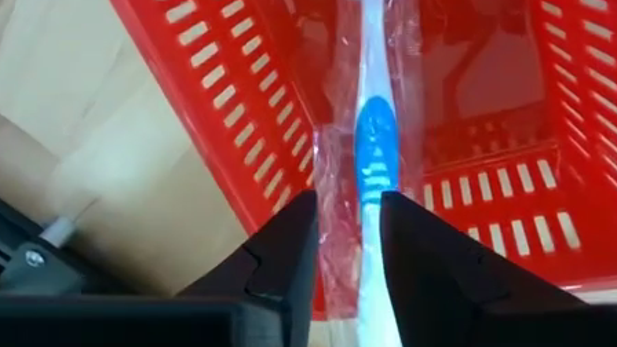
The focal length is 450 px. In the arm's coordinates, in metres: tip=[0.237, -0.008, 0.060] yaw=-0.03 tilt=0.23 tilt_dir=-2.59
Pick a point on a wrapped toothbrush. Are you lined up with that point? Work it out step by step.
Wrapped toothbrush: at (373, 142)
Where the gripper would land: (355, 167)
Error right in the image ≈ 0.004 m
Error up in the image ≈ 0.006 m
Image right, in the arm's axes = (cos(yaw), sin(yaw)) = (cos(-0.03), sin(-0.03)) = (1.000, -0.030)
Image up, in the arm's axes = (-sin(yaw), cos(yaw)) = (0.030, 1.000)
Move = error right × image right + error up × image up = 0.004 × (1.000, -0.030) + 0.006 × (0.030, 1.000) = (0.004, 0.006) m
Target = tip + move = (0.237, -0.008) + (0.004, 0.006) = (0.241, -0.002) m
Distance to move = √(0.004² + 0.006²) = 0.007 m
Lined up (within 0.02 m)? 0.007 < 0.02, so yes
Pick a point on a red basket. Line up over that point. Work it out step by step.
Red basket: at (205, 32)
Where the gripper would land: (355, 167)
Error right in the image ≈ -0.049 m
Error up in the image ≈ 0.032 m
Image right, in the arm's axes = (cos(yaw), sin(yaw)) = (cos(-0.03), sin(-0.03)) = (1.000, -0.030)
Image up, in the arm's axes = (-sin(yaw), cos(yaw)) = (0.030, 1.000)
Move = error right × image right + error up × image up = -0.049 × (1.000, -0.030) + 0.032 × (0.030, 1.000) = (-0.048, 0.033) m
Target = tip + move = (0.237, -0.008) + (-0.048, 0.033) = (0.189, 0.025) m
Distance to move = √((-0.048)² + 0.033²) = 0.058 m
Already lined up (within 0.02 m)? 0.058 ≥ 0.02, so no
